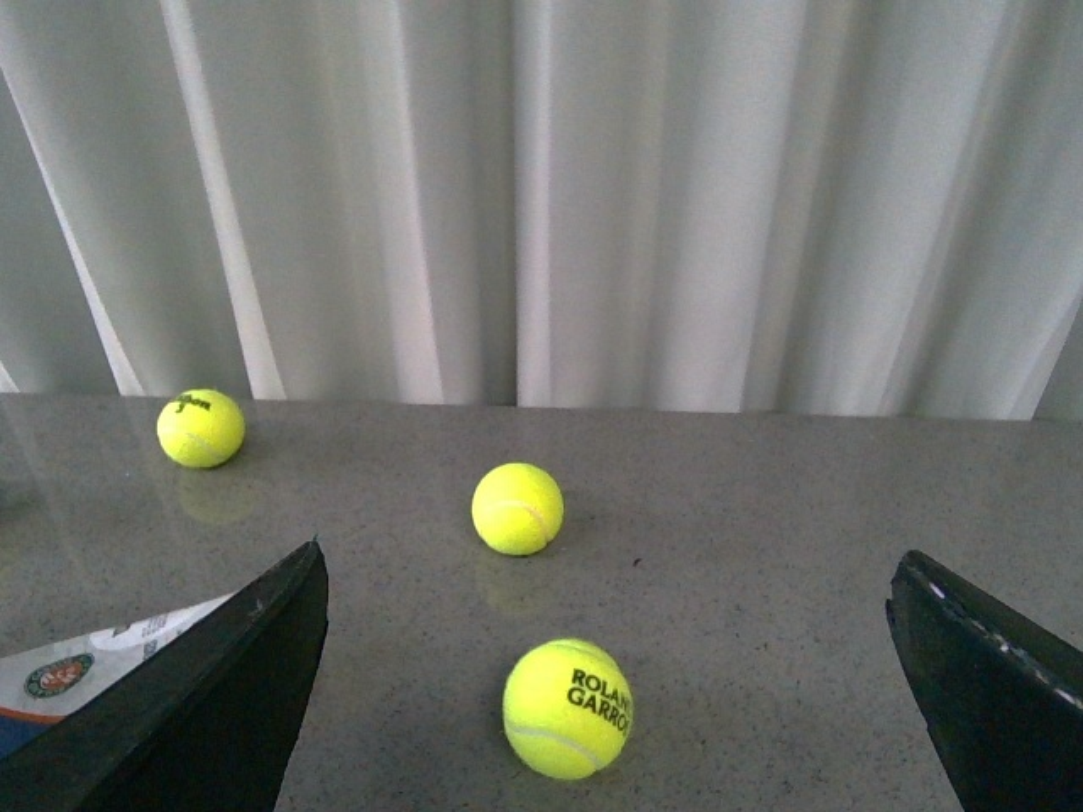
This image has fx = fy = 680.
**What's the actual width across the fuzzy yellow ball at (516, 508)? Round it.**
0.06 m.

